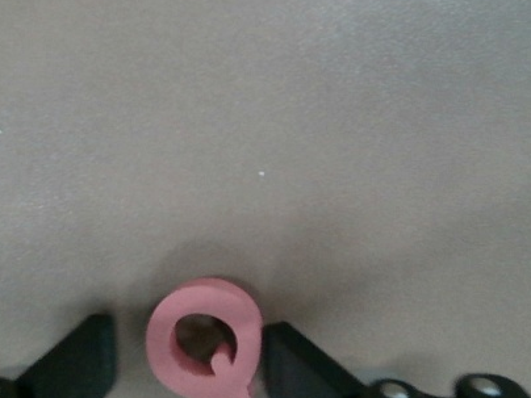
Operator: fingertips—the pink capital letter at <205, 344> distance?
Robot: 16 millimetres
